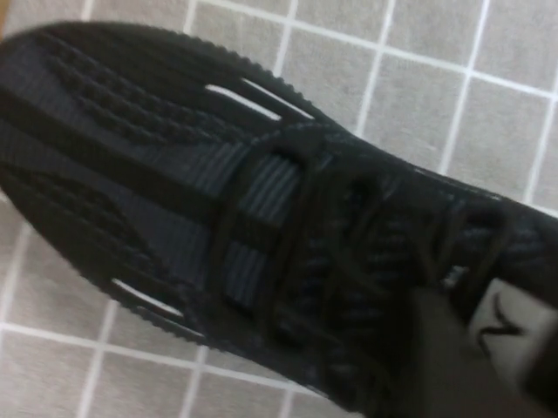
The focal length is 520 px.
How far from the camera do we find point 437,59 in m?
0.21

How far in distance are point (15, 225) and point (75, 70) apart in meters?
0.08

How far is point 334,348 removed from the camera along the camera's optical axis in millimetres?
124

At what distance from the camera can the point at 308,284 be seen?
126 millimetres

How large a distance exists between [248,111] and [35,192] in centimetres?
7.0

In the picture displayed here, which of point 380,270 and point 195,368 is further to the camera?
point 195,368

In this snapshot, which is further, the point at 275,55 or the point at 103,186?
the point at 275,55

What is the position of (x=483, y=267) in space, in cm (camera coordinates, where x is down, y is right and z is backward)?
(1.1, 4.6, -11.7)

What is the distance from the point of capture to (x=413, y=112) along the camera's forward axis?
215 millimetres

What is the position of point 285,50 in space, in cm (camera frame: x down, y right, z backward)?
(-6.6, 0.4, -21.0)

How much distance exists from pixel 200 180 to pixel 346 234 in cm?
4.1

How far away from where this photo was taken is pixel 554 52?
21.8cm

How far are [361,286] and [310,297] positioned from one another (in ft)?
0.04

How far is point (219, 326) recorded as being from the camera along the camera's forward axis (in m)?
0.14

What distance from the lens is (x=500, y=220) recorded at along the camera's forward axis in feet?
0.40

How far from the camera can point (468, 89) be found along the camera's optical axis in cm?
21.6

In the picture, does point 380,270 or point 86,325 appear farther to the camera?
point 86,325

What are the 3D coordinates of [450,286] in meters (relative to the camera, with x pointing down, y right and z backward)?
(0.016, 0.039, -0.118)

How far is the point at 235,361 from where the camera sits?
0.21m

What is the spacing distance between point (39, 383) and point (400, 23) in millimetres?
201

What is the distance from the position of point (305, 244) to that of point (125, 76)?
77 millimetres
